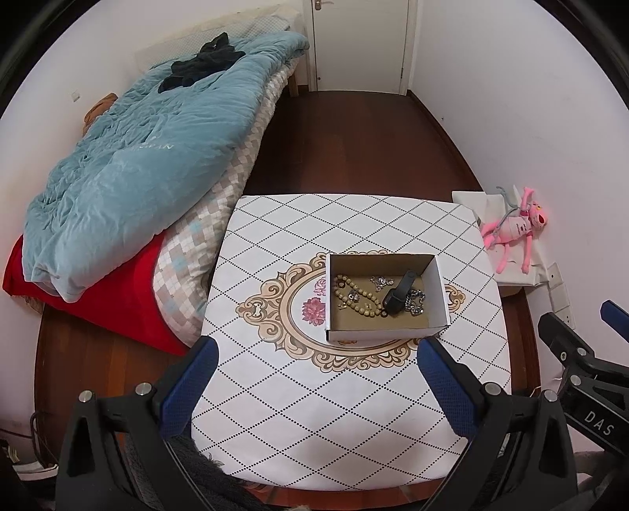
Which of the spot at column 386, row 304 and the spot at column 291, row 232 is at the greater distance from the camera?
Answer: the spot at column 291, row 232
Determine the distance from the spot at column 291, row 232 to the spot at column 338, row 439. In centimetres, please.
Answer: 38.5 cm
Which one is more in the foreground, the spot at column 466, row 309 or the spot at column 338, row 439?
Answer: the spot at column 338, row 439
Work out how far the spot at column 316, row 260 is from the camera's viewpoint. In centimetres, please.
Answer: 44.6 cm
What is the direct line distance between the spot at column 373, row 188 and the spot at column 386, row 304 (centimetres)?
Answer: 92.3 cm
